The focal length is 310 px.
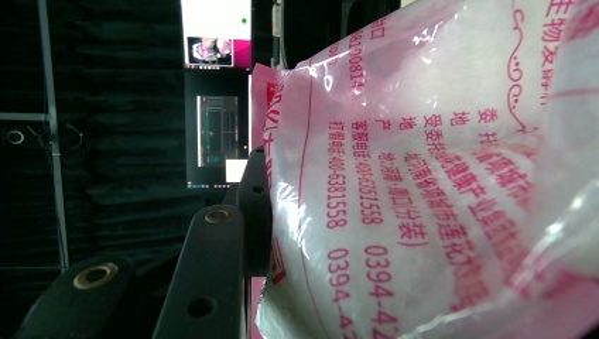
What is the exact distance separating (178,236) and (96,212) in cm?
61.6

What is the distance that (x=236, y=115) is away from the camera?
71.69 inches

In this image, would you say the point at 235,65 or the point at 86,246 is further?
the point at 86,246

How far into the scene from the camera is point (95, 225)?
223.9 cm

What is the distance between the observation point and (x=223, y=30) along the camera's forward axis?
1773 millimetres

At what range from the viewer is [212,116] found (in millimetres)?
1819

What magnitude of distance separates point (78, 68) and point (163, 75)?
0.575 meters

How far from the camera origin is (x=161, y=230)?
89.32 inches

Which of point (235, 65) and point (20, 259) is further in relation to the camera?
point (20, 259)

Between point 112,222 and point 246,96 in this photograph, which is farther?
point 112,222

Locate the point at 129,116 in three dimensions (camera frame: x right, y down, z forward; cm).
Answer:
(-121.0, -37.9, 216.9)

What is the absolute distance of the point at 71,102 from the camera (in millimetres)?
2128

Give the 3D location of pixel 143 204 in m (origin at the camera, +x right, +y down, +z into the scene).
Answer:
(-1.147, 0.252, 2.244)

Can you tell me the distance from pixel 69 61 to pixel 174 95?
0.734 m

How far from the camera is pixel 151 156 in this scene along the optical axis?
2.210 metres

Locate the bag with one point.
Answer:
[424,175]

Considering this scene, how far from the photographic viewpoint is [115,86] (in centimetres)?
213.8

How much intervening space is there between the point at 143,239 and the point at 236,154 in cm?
108.1
